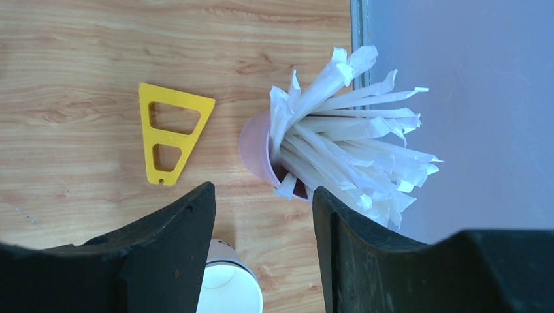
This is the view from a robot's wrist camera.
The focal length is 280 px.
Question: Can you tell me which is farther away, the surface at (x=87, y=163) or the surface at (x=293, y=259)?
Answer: the surface at (x=293, y=259)

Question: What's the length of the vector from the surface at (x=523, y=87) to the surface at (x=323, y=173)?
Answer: 227 mm

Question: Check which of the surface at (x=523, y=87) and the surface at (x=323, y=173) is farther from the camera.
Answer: the surface at (x=523, y=87)

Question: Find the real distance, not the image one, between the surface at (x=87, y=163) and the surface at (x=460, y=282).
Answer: 410 mm

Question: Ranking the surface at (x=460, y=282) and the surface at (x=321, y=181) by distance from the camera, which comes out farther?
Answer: the surface at (x=321, y=181)

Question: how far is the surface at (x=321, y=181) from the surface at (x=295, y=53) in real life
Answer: 258 mm

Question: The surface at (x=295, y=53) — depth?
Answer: 422 mm

